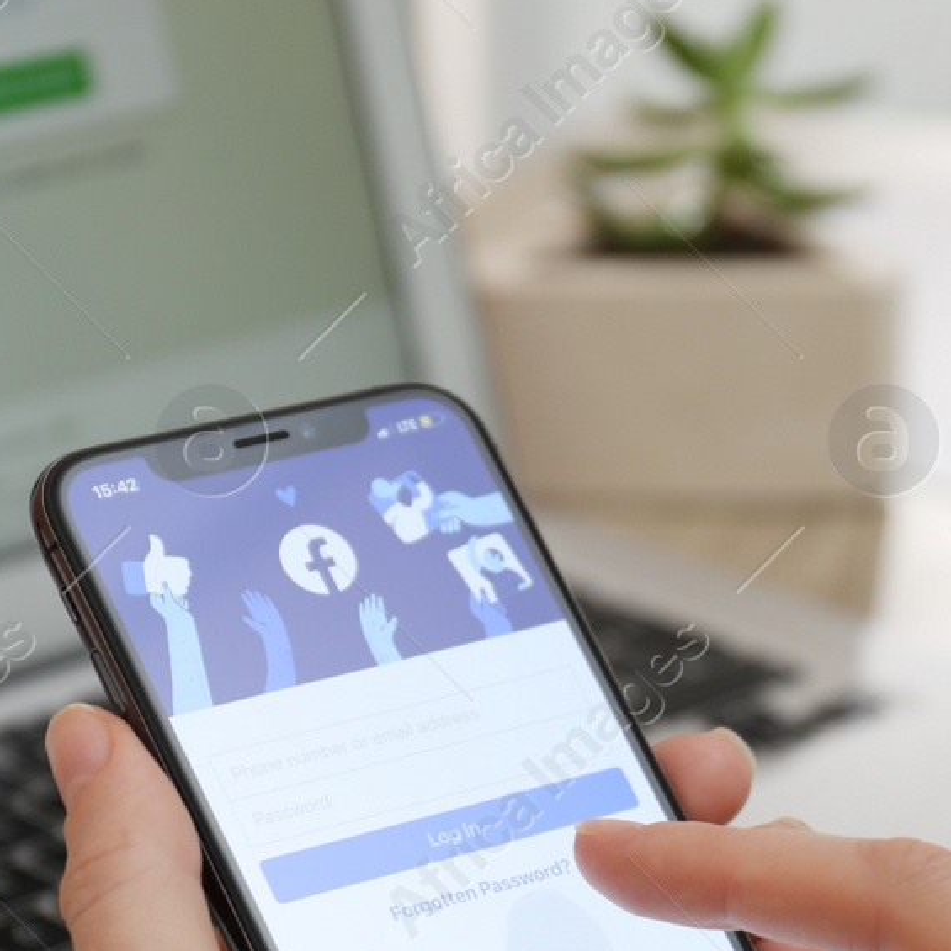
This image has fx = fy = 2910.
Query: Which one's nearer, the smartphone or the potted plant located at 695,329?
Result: the smartphone
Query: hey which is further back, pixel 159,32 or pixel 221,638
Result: pixel 159,32
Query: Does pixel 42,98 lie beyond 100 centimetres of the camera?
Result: no
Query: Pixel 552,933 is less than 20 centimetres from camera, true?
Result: no
